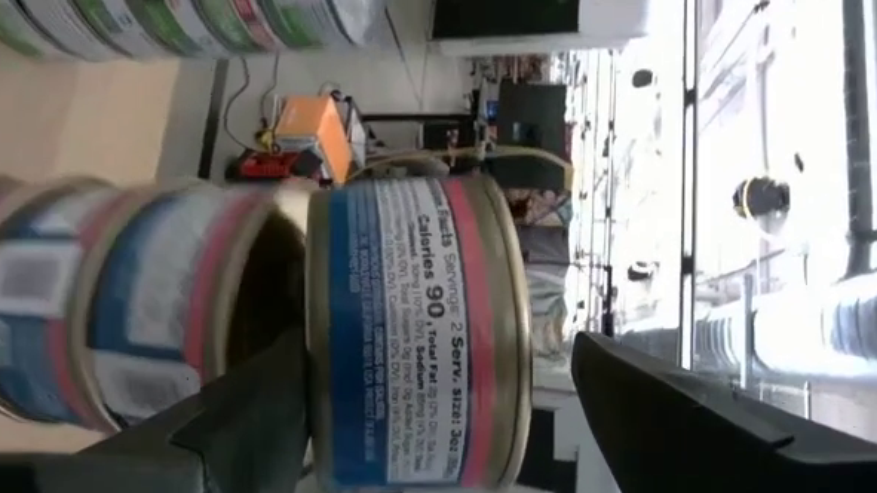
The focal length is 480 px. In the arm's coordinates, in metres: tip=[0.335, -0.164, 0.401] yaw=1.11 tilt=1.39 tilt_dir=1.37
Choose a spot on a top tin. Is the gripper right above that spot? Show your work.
Top tin: at (417, 330)
Where the gripper would land: (42, 330)
Error right in the image ≈ -0.018 m (measured in the arm's xy plane; from this camera angle, the point appears right of the landing spot)
Error up in the image ≈ 0.009 m
Image right, in the arm's axes = (cos(yaw), sin(yaw)) = (cos(1.11), sin(1.11)) = (0.445, 0.896)
Image up, in the arm's axes = (-sin(yaw), cos(yaw)) = (-0.896, 0.445)
Move = error right · image right + error up · image up = -0.018 · (0.445, 0.896) + 0.009 · (-0.896, 0.445) = (-0.016, -0.012) m
Target = tip + move = (0.335, -0.164) + (-0.016, -0.012) = (0.319, -0.176) m
Length of the move = √((-0.016)² + (-0.012)²) = 0.02000 m
Lined up (within 0.02 m)? 0.02000 ≥ 0.02, so no
